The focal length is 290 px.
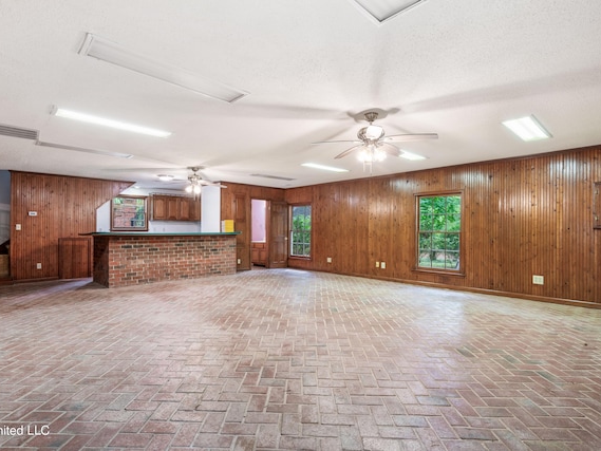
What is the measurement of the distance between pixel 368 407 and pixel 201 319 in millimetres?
2406

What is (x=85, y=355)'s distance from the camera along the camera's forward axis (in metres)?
2.57

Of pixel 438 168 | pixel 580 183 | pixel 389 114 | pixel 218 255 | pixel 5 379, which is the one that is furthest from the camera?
pixel 218 255

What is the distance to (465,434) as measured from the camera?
1.68m

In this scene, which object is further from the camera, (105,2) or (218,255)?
(218,255)

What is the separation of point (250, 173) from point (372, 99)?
4383mm

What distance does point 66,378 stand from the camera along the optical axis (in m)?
2.18

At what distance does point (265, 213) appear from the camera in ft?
30.4

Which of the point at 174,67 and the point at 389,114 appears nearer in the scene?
the point at 174,67

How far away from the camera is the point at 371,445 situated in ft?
5.19

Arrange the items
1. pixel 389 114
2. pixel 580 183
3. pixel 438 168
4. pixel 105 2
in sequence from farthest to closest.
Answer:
pixel 438 168 → pixel 580 183 → pixel 389 114 → pixel 105 2

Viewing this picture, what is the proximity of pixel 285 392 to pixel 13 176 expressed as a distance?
7583mm

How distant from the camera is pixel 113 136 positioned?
3.91 metres

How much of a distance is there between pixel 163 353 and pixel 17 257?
19.6 ft

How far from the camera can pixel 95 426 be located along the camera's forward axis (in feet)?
5.47

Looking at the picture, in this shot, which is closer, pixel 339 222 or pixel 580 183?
pixel 580 183

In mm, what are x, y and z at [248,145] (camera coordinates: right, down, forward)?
(-797, -1229, 4417)

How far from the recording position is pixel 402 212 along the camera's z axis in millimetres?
6531

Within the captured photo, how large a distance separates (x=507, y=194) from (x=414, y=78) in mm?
3974

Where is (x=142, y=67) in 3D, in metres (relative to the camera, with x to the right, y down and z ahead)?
(-1.23, -1.23, 2.23)

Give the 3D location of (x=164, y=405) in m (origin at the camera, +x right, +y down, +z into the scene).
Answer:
(-0.90, 1.18, 1.89)

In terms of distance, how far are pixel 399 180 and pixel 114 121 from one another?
216 inches

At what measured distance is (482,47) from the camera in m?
2.01
